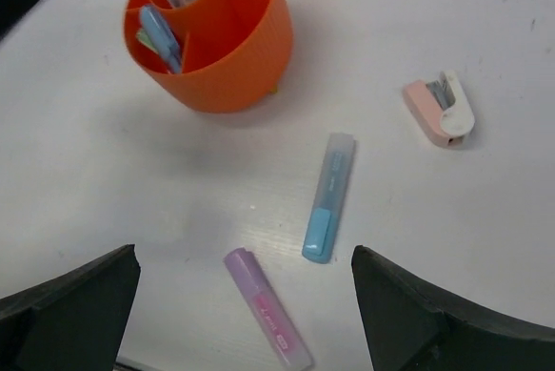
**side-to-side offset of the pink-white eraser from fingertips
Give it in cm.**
15.5cm to the right

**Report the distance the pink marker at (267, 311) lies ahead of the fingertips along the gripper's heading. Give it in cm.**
6.0cm

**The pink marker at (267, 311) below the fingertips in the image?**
Yes

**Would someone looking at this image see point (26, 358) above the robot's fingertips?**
No

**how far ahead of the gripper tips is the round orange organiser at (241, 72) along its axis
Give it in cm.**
21.3cm

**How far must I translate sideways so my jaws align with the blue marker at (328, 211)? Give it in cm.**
6.6cm to the right

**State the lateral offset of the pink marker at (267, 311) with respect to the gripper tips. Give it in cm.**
1.3cm to the right

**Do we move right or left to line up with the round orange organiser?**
Left

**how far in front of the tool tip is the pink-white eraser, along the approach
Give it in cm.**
18.0cm

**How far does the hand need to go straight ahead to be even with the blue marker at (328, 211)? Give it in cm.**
12.7cm

